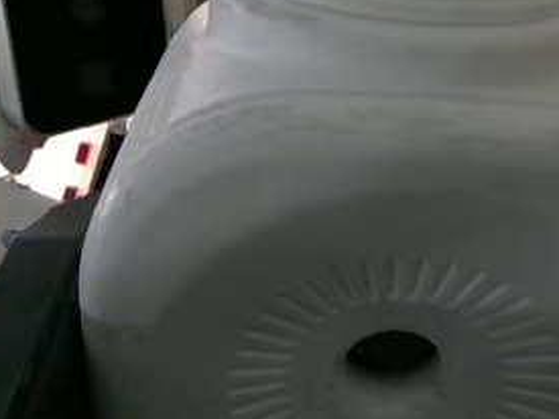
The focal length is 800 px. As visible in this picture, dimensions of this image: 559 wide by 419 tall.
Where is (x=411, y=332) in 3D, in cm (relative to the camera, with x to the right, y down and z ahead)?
(1.2, 1.1, 7.0)

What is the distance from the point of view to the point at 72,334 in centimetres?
7.0

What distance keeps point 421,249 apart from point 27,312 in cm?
3.4

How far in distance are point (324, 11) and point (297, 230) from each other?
18 millimetres

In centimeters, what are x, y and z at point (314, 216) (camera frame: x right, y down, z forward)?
(0.3, 0.0, 6.2)

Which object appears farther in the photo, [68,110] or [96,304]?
[68,110]

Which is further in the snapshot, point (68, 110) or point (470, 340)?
point (68, 110)

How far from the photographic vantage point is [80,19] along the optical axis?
17.9 centimetres

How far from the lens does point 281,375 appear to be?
72 mm

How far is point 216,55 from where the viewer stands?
0.069 meters

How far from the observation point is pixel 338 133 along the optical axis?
0.060 meters

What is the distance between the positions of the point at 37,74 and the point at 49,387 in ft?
0.408

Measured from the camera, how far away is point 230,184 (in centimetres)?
6.2

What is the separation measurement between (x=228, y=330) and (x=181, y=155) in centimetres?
1.6

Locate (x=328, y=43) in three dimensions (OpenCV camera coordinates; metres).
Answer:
(0.004, -0.013, 0.063)

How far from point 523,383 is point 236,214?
0.099 feet

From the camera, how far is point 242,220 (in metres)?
0.063

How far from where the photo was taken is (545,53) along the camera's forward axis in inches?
2.45

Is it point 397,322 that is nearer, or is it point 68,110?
point 397,322

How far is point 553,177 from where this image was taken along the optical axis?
61 mm
